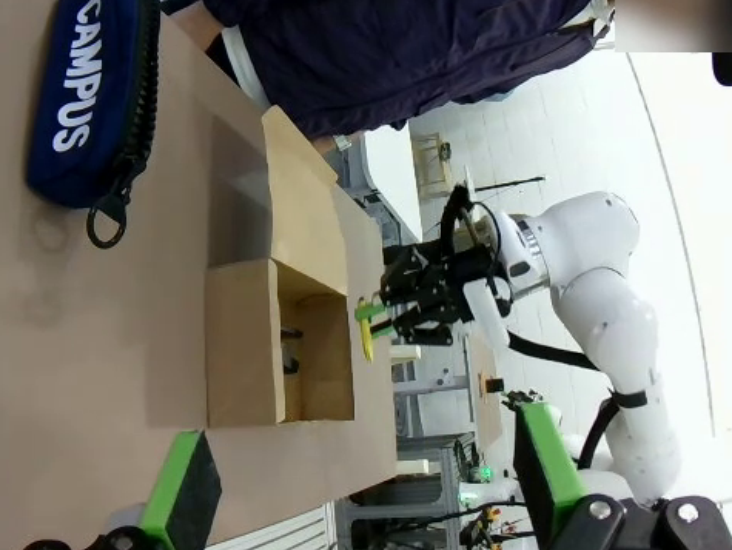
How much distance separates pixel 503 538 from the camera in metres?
2.80

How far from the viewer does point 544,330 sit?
13.792 feet

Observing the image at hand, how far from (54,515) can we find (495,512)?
2992mm

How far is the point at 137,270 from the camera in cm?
50.9

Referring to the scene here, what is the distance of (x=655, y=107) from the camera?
13.889 feet

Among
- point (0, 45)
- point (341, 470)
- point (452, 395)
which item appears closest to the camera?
point (0, 45)

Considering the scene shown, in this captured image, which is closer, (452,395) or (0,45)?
(0,45)

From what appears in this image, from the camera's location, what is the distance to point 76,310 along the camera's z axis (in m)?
0.42

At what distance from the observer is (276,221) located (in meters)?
0.62

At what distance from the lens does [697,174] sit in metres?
3.99

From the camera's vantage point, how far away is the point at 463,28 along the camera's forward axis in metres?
0.74

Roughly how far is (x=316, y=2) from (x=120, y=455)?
2.112 ft

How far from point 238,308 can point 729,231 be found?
4.44 metres

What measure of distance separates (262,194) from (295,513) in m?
0.46

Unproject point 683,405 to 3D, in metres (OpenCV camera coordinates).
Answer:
(2.423, 1.000, 3.705)

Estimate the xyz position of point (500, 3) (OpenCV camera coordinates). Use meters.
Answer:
(0.191, -0.382, 0.710)

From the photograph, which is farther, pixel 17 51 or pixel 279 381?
pixel 279 381

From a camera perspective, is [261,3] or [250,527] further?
[261,3]

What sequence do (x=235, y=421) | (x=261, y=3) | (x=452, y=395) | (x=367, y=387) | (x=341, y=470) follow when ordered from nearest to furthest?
(x=235, y=421) < (x=261, y=3) < (x=341, y=470) < (x=367, y=387) < (x=452, y=395)

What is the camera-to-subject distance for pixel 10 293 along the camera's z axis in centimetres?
35.8

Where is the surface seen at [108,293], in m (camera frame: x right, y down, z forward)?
(-0.231, 0.017, 0.465)

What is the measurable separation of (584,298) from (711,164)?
4.33 m

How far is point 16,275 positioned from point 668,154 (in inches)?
188.46
